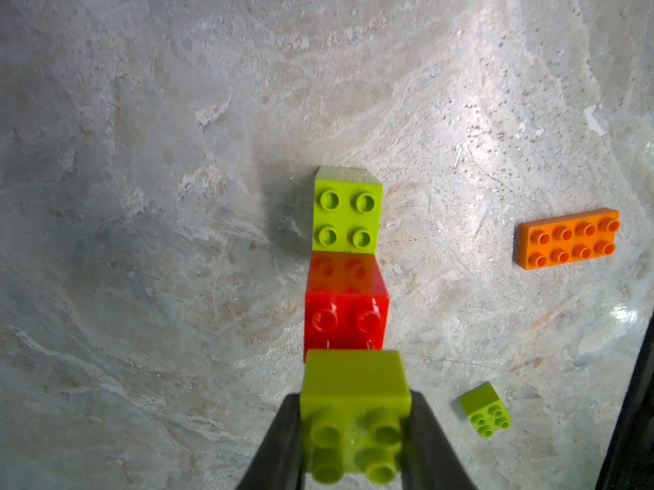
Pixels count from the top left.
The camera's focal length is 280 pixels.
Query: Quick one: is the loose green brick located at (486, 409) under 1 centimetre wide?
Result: no
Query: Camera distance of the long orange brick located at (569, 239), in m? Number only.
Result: 0.195
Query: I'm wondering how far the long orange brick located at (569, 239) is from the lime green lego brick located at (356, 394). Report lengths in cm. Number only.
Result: 19.8
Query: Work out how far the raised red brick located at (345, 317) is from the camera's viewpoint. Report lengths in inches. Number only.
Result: 4.4
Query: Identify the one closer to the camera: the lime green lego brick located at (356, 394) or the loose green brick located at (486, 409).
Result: lime green lego brick
